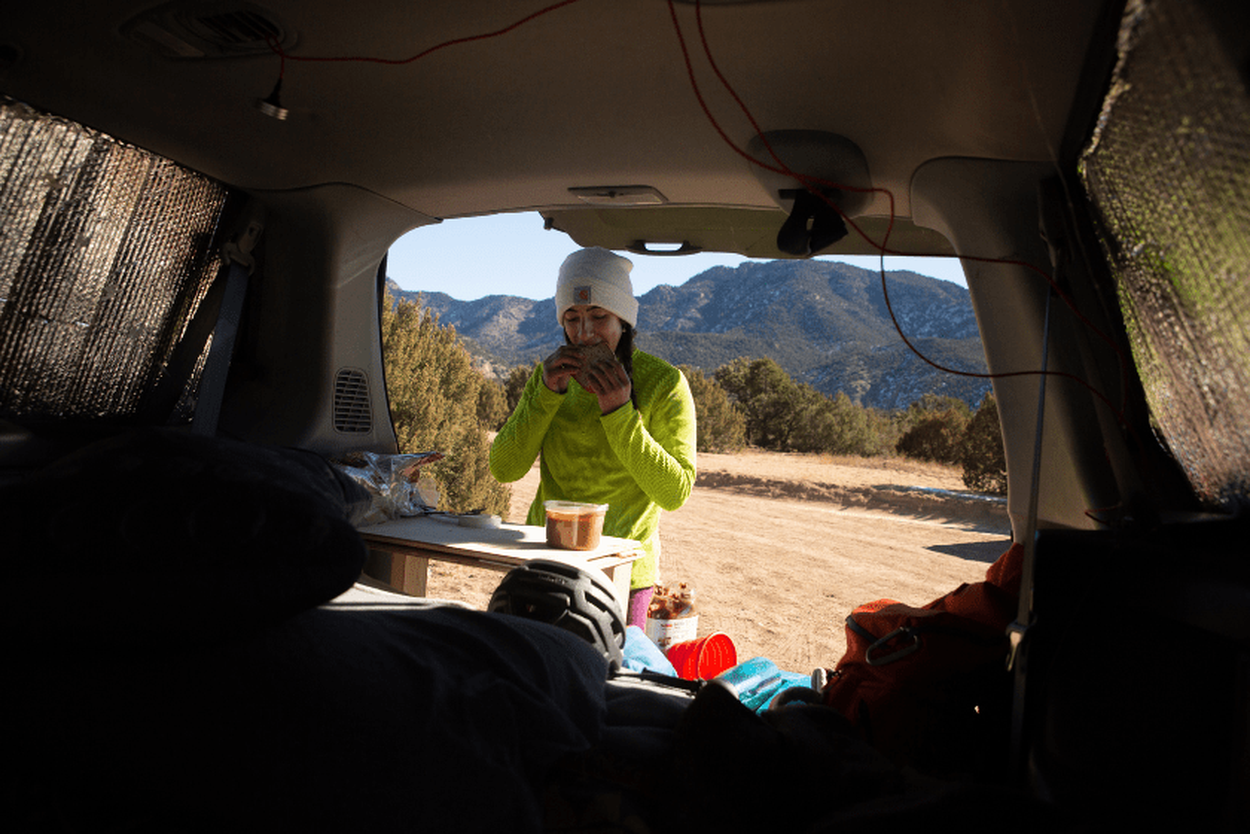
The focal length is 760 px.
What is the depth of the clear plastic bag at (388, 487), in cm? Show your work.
Edges: (333, 460), (439, 459)
True span ≈ 35.7 cm
Span in the image = √((439 − 333)² + (460 − 459)²) = 106 px
Distance = focal length × true span / span in the image = 760 × 35.7 / 106 = 256.0 cm
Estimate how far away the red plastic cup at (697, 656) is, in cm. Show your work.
Edges: (672, 666), (735, 649)
True span ≈ 16.9 cm
Span in the image = √((735 − 672)² + (666 − 649)²) = 65 px
Distance = focal length × true span / span in the image = 760 × 16.9 / 65 = 197.6 cm
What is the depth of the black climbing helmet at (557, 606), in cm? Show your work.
Edges: (491, 595), (623, 661)
True span ≈ 28.2 cm
Span in the image = √((623 − 491)² + (661 − 595)²) = 148 px
Distance = focal length × true span / span in the image = 760 × 28.2 / 148 = 144.8 cm
